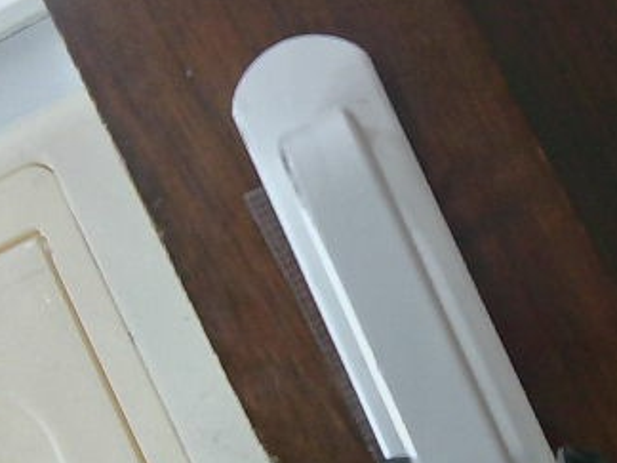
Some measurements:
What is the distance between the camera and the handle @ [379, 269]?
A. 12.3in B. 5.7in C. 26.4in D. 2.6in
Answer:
B
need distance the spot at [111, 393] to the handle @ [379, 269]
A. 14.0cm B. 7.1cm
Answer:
A
